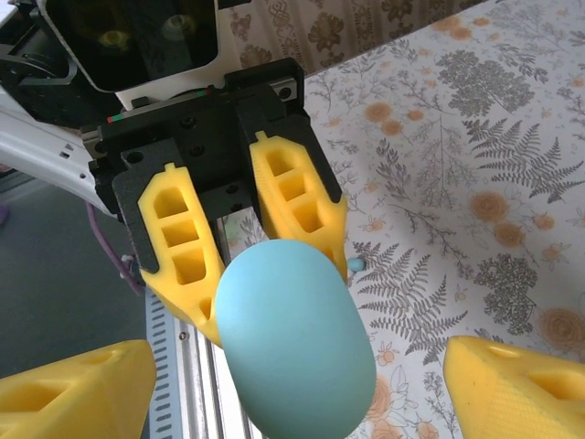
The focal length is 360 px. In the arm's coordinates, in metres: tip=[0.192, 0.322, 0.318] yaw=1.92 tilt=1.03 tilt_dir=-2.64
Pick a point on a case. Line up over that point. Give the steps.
Case: pixel (294, 352)
Spot straight below the gripper: (300, 355)
Error right in the picture ≈ -0.002 m
Error up in the picture ≈ 0.001 m
Picture right, in the arm's axes = (cos(yaw), sin(yaw)) = (cos(1.92), sin(1.92)) = (-0.342, 0.940)
Picture up, in the arm's axes = (-sin(yaw), cos(yaw)) = (-0.940, -0.342)
Move = error right · picture right + error up · picture up = -0.002 · (-0.342, 0.940) + 0.001 · (-0.940, -0.342) = (0.000, -0.002) m
Goal = tip + move = (0.192, 0.322) + (0.000, -0.002) = (0.192, 0.320) m
Distance to move = √(0.000² + (-0.002)²) = 0.002 m
Lined up already (within 0.02 m)? 0.002 < 0.02, so yes
